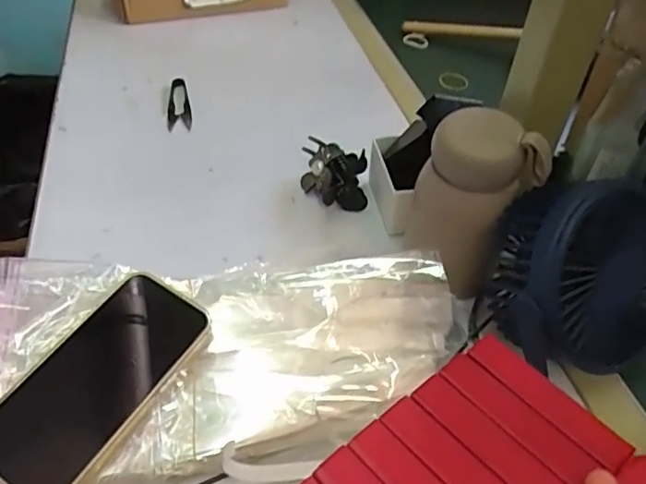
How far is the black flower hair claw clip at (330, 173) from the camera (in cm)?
54.6
